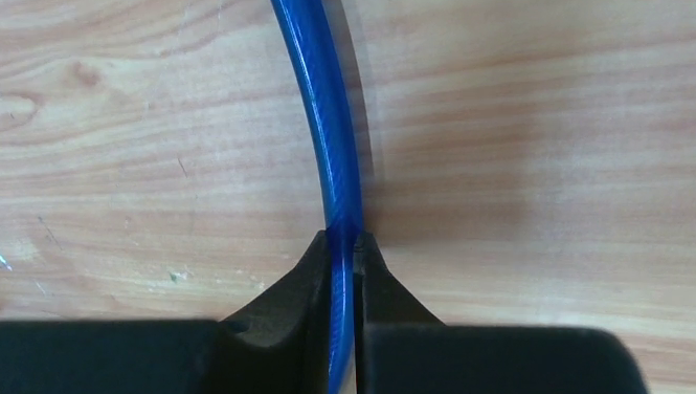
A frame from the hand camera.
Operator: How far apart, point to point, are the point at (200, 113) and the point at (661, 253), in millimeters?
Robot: 144 millimeters
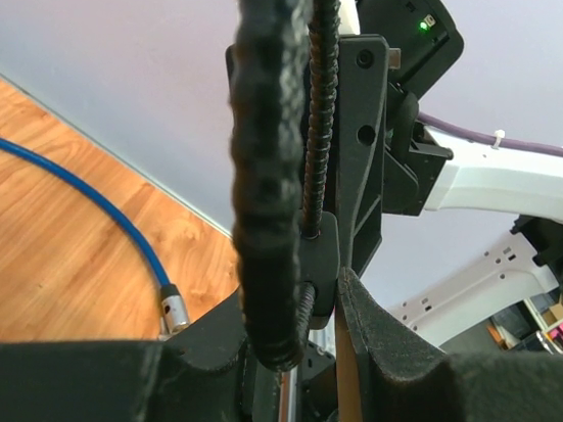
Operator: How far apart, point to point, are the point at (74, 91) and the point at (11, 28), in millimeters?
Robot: 116 millimeters
